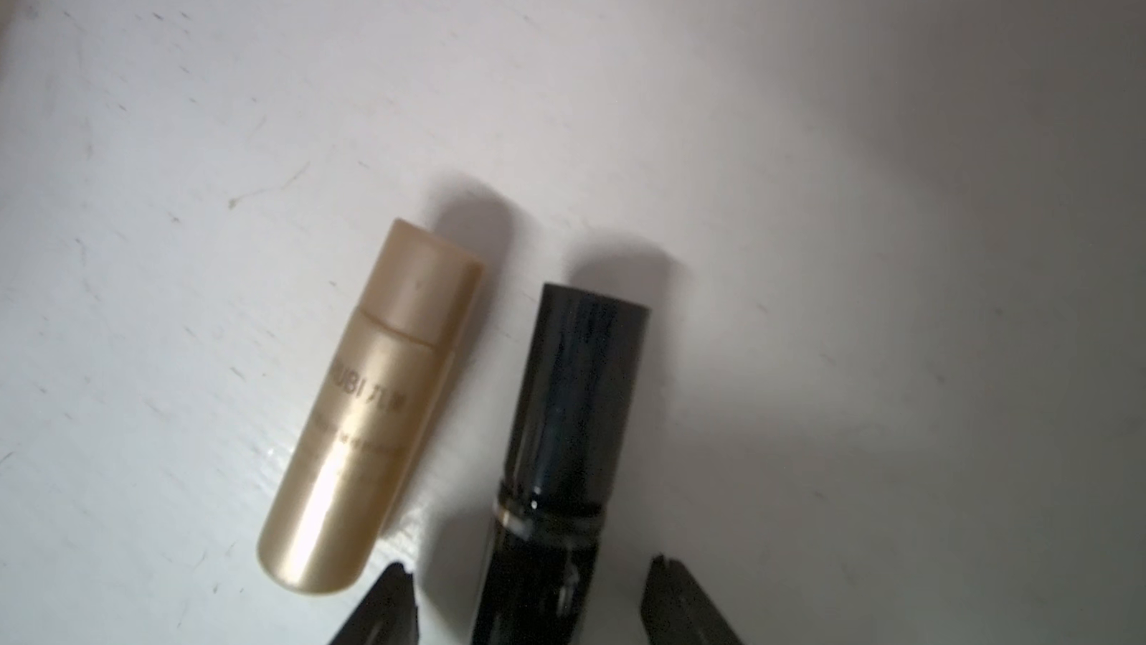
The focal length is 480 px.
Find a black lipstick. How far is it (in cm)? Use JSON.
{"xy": [591, 328], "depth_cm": 8.1}
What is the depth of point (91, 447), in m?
0.11
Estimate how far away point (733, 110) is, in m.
0.09
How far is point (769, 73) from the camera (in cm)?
9.3
